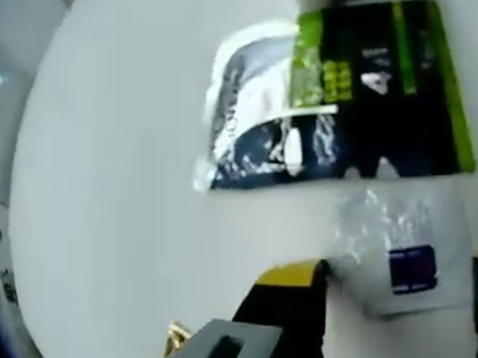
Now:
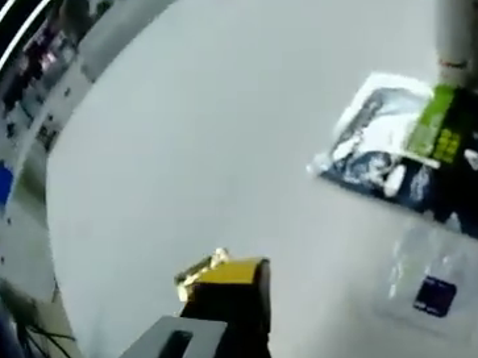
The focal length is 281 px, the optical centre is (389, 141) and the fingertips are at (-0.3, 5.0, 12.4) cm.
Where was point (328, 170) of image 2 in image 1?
[216, 176]
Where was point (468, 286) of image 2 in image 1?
[443, 238]
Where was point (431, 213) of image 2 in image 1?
[355, 172]
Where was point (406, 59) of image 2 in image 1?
[254, 5]
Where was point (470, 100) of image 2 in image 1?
[344, 15]
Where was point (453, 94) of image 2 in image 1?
[321, 17]
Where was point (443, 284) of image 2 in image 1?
[414, 251]
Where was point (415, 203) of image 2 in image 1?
[329, 168]
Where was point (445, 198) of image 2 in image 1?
[363, 144]
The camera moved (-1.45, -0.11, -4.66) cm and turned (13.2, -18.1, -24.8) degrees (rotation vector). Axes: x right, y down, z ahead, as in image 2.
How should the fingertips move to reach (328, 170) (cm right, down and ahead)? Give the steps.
Match in image 1: (216, 176)
Lens distortion: too large to triangulate
Depth by eye ≈ 20.6 cm
Right of the camera = (x - centre x) × depth / focal length = (328 - 389) × 20.6 / 281 = -4.5 cm
Down from the camera = (y - centre y) × depth / focal length = (170 - 141) × 20.6 / 281 = 2.1 cm
Offset = (right, down, depth) - fingertips = (-4.5, 2.1, 20.6) - (-0.3, 5.0, 12.4) = (-4.2, -2.9, 8.2) cm
If I closed now, would that point be between the fingertips? no
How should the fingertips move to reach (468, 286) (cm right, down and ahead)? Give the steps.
Match in image 1: (443, 238)
Lens distortion: too large to triangulate
Depth by eye ≈ 14.7 cm
Right of the camera ≈ 4.7 cm
Down from the camera ≈ 8.7 cm
Offset = (right, down, depth) - fingertips = (4.7, 8.7, 14.7) - (-0.3, 5.0, 12.4) = (5.0, 3.7, 2.3) cm
If I closed now, would that point be between the fingertips? no
